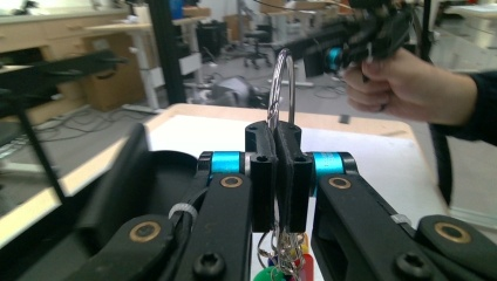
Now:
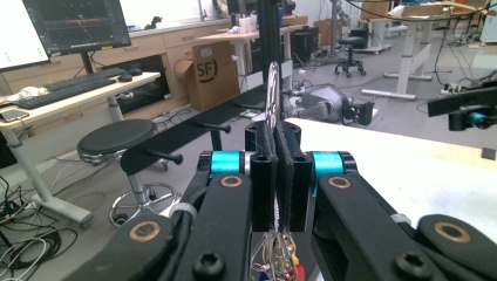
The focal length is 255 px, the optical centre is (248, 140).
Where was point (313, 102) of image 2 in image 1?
[220, 93]
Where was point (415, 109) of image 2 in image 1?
[313, 95]
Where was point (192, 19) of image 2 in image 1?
[81, 7]
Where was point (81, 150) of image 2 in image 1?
out of view
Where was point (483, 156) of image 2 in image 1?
[340, 121]
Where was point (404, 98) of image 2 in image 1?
[304, 86]
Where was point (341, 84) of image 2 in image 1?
[250, 76]
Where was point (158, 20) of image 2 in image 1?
[33, 6]
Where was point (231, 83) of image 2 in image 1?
[134, 79]
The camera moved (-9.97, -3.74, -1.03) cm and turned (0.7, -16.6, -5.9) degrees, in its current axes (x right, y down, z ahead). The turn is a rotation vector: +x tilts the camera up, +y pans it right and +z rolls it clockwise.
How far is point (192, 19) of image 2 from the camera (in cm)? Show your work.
Same point in image 1: (81, 7)
Lens distortion: small
With the camera's turn undone = (81, 7) rotated by (-0.7, 16.6, 5.9) degrees = (184, 16)
Disparity in x = 184 − 192 = -8 px, too small to triangulate
Depth ≈ 309.2 cm
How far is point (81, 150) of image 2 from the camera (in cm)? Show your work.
Same point in image 1: out of view, so can't triangulate
Depth ≈ 96.7 cm
